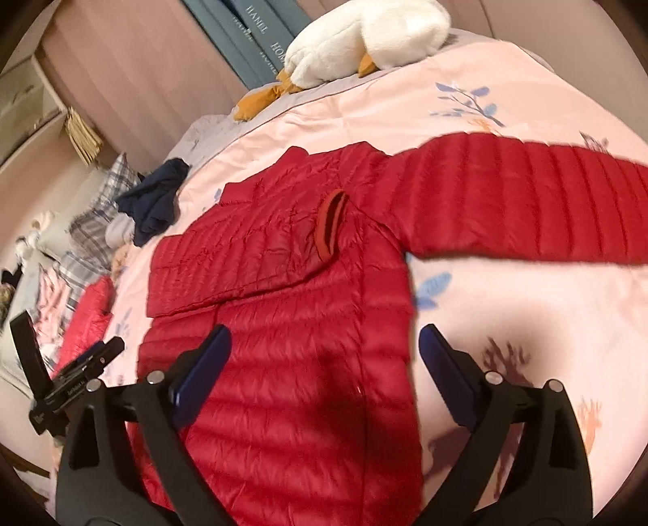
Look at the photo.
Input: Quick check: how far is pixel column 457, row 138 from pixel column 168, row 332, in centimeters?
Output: 43.7 centimeters
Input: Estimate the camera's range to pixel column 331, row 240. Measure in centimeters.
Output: 22.7 centimeters
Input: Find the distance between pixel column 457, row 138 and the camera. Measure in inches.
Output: 8.5 inches
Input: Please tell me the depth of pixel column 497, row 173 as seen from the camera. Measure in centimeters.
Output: 17.5 centimeters
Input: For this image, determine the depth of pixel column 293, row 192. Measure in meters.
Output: 0.328 meters
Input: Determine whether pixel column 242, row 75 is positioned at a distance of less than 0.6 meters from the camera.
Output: No
